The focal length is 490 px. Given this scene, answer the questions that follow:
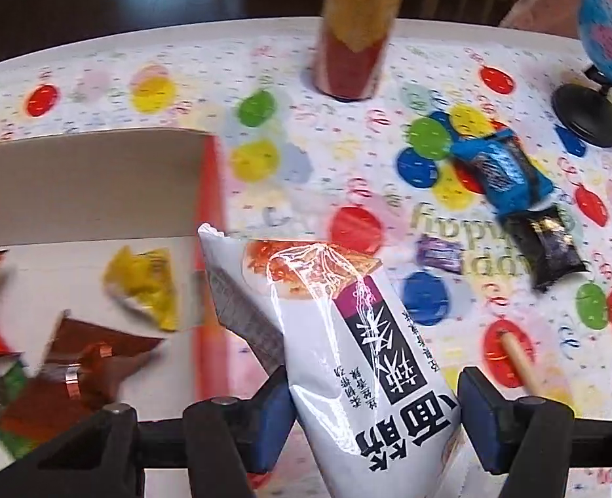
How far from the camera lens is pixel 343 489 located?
5.02 inches

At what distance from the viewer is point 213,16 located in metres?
1.77

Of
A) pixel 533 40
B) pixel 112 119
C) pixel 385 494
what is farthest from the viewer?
pixel 533 40

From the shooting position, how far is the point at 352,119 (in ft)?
1.47

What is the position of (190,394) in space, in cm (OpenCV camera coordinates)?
(-7.7, 9.3, 30.5)

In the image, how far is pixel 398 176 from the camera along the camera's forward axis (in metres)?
0.41

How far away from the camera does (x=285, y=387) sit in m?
0.13

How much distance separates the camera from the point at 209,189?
265 millimetres

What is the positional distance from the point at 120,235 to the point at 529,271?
1.065 feet

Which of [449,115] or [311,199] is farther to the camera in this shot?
[449,115]

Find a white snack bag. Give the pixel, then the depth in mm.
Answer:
(358, 341), 140 mm

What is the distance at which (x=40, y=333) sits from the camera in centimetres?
31.9

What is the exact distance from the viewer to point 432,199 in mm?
401

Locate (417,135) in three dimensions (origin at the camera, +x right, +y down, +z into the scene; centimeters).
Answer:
(10.1, -10.6, 44.0)

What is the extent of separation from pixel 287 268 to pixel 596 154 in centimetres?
45.1

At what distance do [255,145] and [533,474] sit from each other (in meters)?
0.38

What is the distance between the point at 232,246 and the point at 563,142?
1.431 feet

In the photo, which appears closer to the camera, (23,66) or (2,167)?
(2,167)
